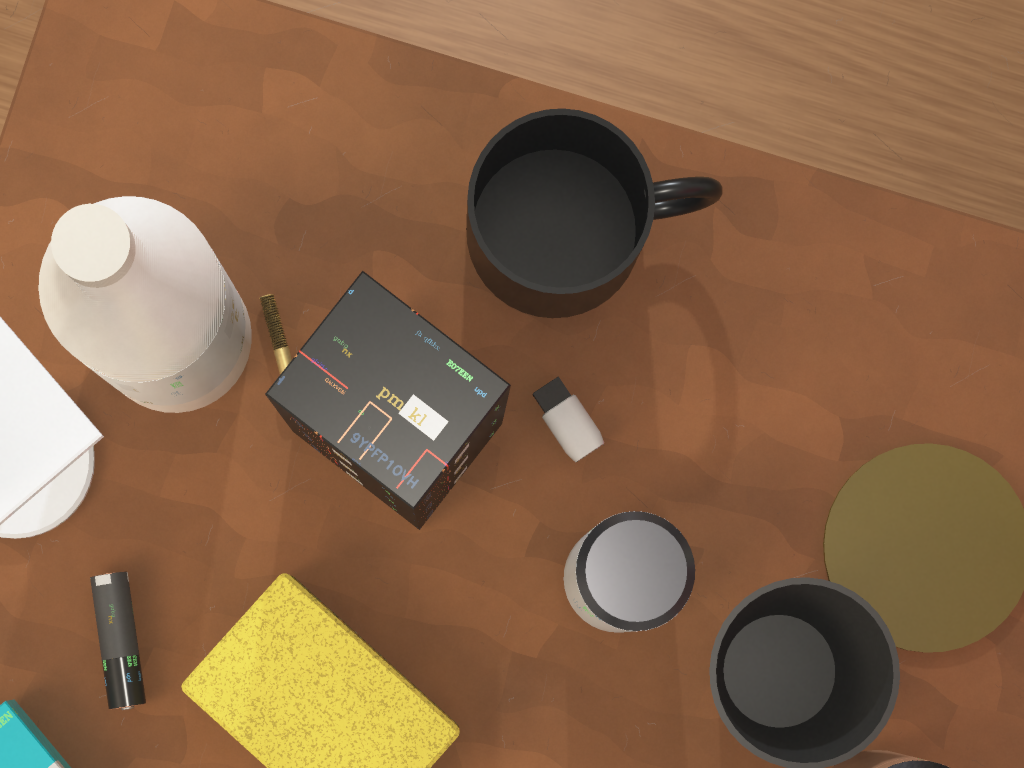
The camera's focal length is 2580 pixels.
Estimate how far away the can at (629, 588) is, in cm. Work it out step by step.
Real span: about 5.3 cm
Opposite edges: (629, 512), (629, 631)
Span in pixels = 631 - 512 = 119 px
Distance from the camera = focal length * real span / span in pixels = 2580 * 5.3 / 119 = 114.9 cm
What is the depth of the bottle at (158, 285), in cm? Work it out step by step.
Real span: about 7.4 cm
Opposite edges: (92, 370), (200, 233)
Span in pixels = sqrt((200 - 92)^2 + (370 - 233)^2) = 174 px
Distance from the camera = focal length * real span / span in pixels = 2580 * 7.4 / 174 = 109.7 cm
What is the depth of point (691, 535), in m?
1.27
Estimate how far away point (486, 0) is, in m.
2.09
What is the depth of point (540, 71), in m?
2.08
